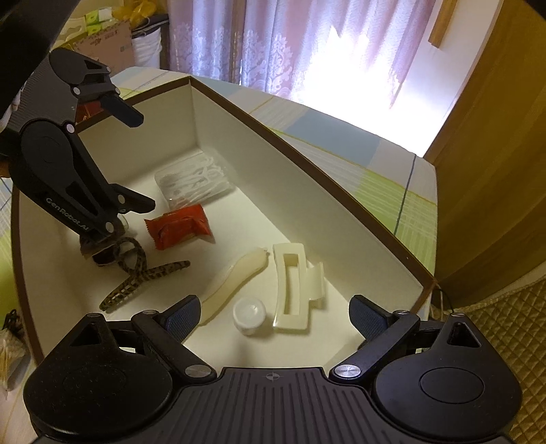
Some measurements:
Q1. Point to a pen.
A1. Not found

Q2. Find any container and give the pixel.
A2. x=307, y=164

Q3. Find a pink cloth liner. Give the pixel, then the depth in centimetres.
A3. Not in view

